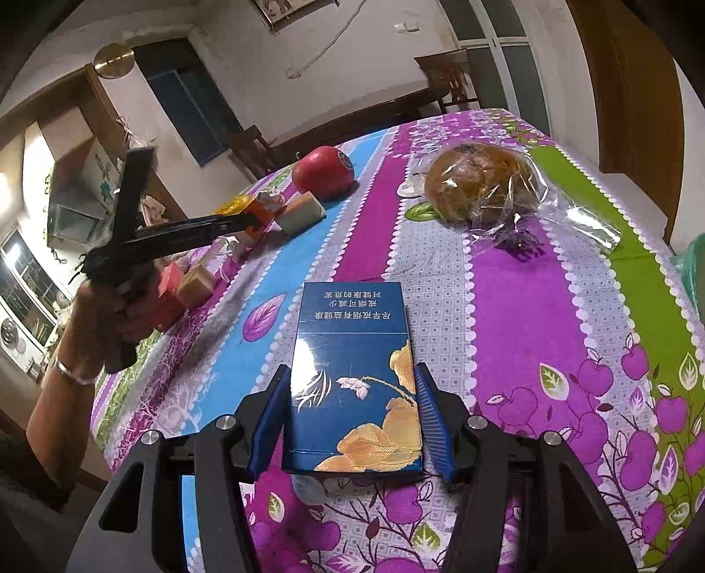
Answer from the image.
The depth of the spot at pixel x=350, y=190 is 33.1 cm.
Between the spot at pixel x=195, y=146 and the spot at pixel x=499, y=288, the object deeper in the scene is the spot at pixel x=195, y=146.
The distance from the camera to the spot at pixel x=335, y=352 is 12.1 cm.
Between the spot at pixel x=235, y=429 and the spot at pixel x=459, y=159, the more distant from the lens is the spot at pixel x=459, y=159.
